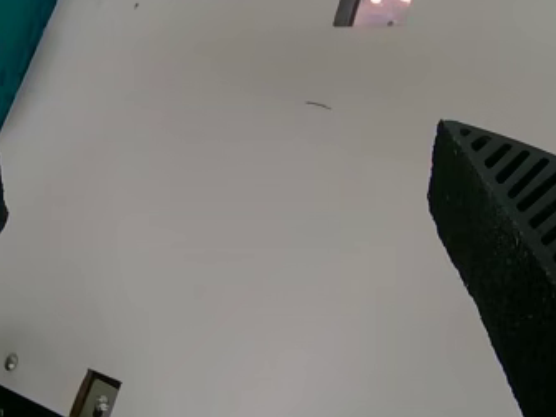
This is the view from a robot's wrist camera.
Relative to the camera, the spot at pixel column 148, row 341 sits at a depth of 510 mm.
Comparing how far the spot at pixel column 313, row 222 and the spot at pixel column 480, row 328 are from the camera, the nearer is the spot at pixel column 480, row 328.
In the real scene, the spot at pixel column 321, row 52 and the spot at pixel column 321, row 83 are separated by 29 mm, point to point.
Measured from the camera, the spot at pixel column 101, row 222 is 574 mm away.
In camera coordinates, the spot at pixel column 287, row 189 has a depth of 494 mm.
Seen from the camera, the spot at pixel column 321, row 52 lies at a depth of 518 mm.
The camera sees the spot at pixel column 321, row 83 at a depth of 509 mm.
